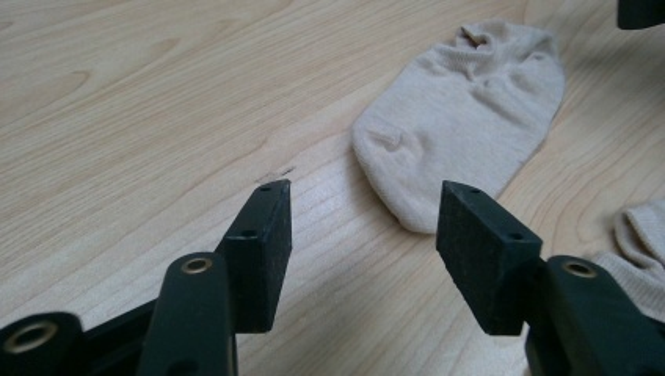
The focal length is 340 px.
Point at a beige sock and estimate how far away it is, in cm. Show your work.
Pixel: (454, 127)
Edge pixels: (410, 63), (516, 169)
Size in pixels = sqrt((516 - 410)**2 + (169 - 63)**2) = 150 px
Real size ~ 8.6 cm
Distance from the camera = focal length * real size / size in pixels = 340 * 8.6 / 150 = 19.5 cm
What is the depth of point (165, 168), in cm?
15.3
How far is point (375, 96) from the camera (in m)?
0.190
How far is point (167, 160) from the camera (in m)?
0.155
